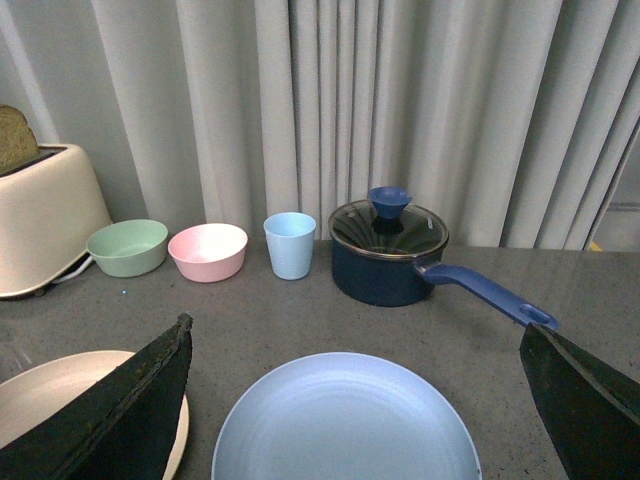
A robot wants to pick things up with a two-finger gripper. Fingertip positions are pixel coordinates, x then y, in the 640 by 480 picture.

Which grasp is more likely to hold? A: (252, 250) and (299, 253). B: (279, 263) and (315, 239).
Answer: B

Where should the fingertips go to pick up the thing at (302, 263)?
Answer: [[260, 251], [321, 250]]

